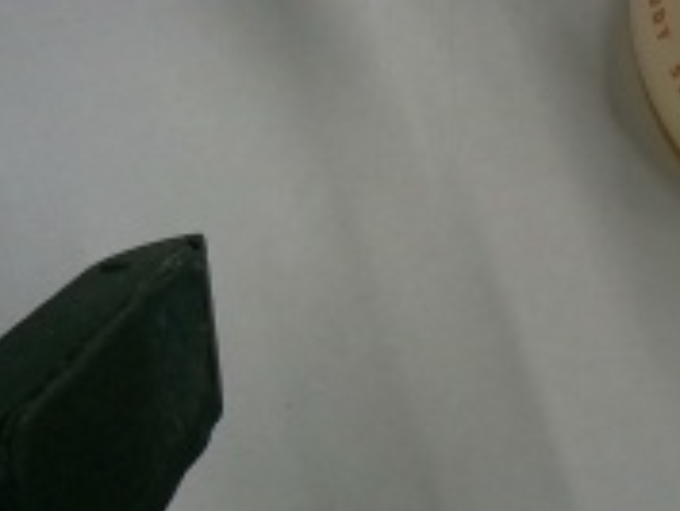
Operator: Could you estimate how far the spot at pixel [336, 405] is from the camera?
Robot: about 147 mm
Operator: Could you estimate how far the spot at pixel [274, 432] is from the camera?
Robot: about 144 mm
Operator: Could you estimate how far the spot at pixel [232, 347] is from the camera?
Robot: about 146 mm
Operator: Could you estimate how far the spot at pixel [55, 347] is from the camera?
Robot: about 75 mm
